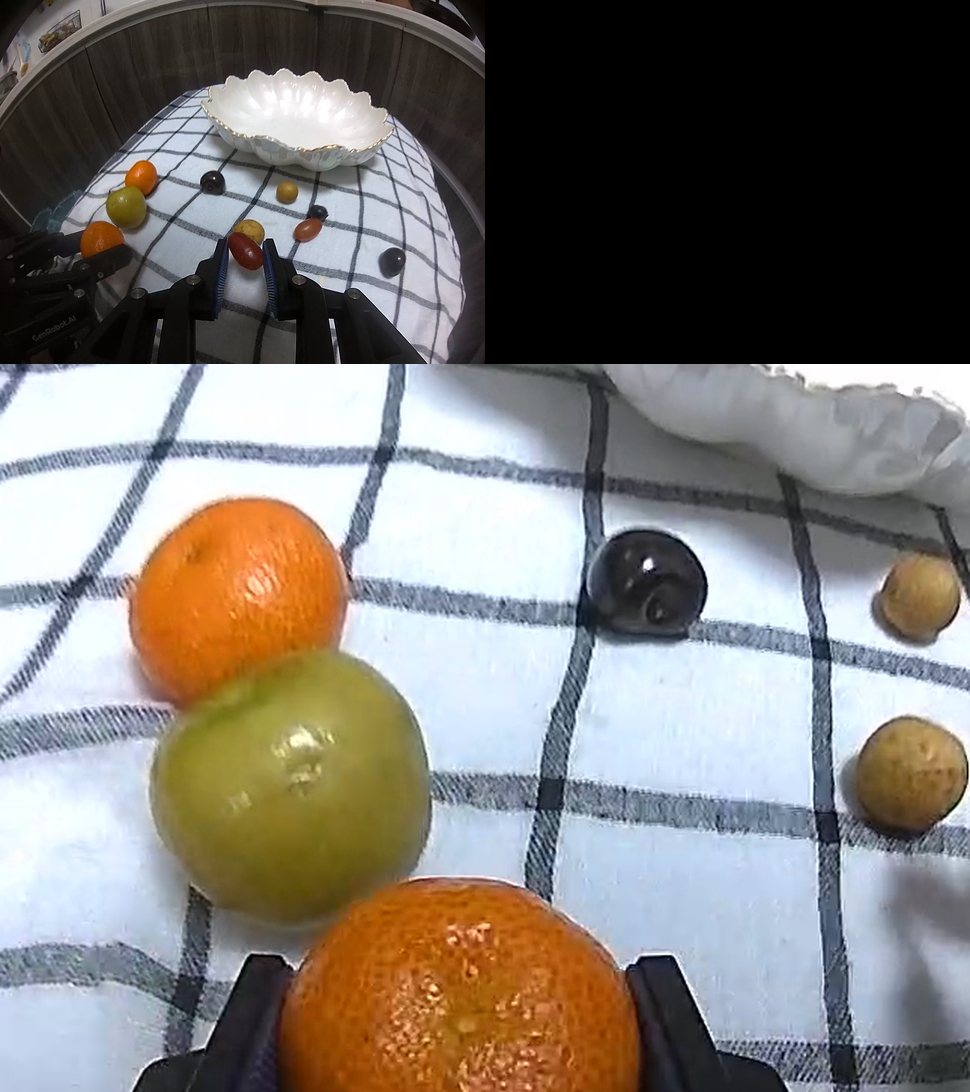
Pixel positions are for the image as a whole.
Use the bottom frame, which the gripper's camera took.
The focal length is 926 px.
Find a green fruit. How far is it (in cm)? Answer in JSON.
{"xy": [290, 800], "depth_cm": 13.9}
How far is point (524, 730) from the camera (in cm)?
19.9
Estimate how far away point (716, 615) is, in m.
0.228
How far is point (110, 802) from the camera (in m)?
0.174
